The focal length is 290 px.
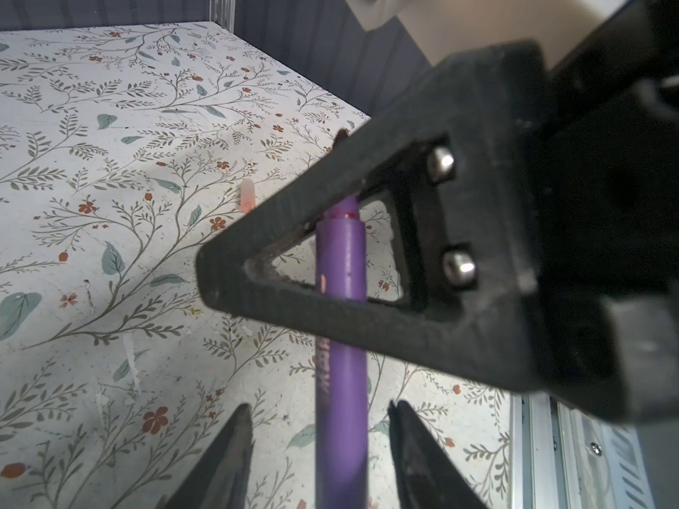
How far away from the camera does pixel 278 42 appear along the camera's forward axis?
630 millimetres

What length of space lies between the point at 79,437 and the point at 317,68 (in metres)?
0.678

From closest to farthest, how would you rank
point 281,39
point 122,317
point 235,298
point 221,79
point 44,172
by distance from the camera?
point 235,298 → point 122,317 → point 44,172 → point 221,79 → point 281,39

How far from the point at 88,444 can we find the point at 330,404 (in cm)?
16.3

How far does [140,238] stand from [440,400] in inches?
11.19

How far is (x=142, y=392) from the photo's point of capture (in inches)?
6.78

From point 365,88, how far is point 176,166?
0.448 m

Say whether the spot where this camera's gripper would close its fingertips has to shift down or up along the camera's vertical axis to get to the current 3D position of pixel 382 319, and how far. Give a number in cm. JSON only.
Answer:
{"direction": "up", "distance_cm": 3.7}

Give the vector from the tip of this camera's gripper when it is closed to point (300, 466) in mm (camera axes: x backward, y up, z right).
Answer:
(-86, -75, -19)

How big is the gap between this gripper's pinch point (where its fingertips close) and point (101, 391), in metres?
0.157

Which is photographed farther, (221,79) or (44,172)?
(221,79)

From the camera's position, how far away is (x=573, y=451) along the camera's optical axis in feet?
0.855

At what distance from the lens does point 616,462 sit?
0.269m

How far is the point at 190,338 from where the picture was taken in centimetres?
20.2

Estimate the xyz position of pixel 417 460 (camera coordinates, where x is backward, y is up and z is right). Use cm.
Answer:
(-7.0, -4.6, 1.8)

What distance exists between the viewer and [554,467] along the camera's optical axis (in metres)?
0.246

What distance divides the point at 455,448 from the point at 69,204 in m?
0.365

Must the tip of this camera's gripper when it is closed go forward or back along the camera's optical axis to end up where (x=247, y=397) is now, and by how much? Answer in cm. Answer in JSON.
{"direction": "forward", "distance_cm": 9.9}

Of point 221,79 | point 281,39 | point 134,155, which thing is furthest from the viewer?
point 281,39

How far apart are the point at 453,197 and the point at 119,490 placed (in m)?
0.206

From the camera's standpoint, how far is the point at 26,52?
12.82 inches

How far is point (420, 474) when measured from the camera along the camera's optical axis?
2.68 inches

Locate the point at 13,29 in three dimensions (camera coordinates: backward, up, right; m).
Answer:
(-0.371, 0.295, -0.456)

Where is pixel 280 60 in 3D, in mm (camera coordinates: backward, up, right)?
(-650, 418, -137)

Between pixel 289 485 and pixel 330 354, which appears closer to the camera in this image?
pixel 330 354

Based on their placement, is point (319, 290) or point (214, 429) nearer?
point (319, 290)

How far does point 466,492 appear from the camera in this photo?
61mm
